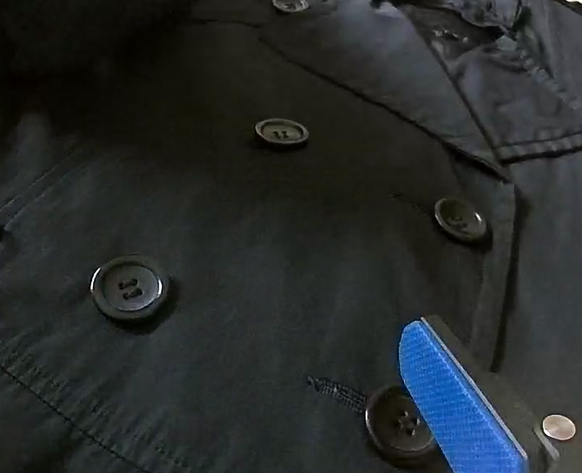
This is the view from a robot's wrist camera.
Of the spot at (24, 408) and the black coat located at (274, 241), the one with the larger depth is the black coat located at (274, 241).
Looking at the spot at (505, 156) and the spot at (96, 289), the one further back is the spot at (505, 156).
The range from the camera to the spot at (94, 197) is 19.5 centimetres.
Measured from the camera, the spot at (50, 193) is 19.2 centimetres away.
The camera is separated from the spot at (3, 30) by 21.8 centimetres.
